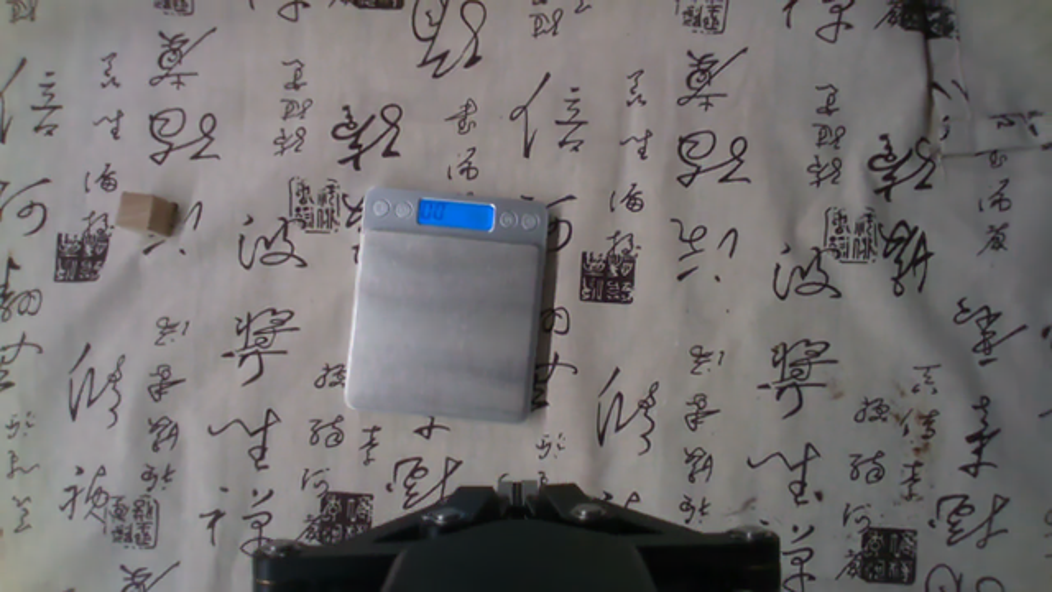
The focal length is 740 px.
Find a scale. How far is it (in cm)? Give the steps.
Position in the image: (451, 257)
Edge pixels: (437, 414), (456, 196)
Size in pixels = sqrt((456 - 437)^2 + (414 - 196)^2) = 219 px
Actual size ≈ 12.1 cm
Depth = focal length * actual size / size in pixels = 740 * 12.1 / 219 = 40.9 cm
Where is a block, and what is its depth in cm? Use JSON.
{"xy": [143, 212], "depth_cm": 40.5}
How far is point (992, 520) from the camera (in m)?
0.41
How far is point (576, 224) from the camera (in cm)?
41.8
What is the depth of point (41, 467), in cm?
42.0
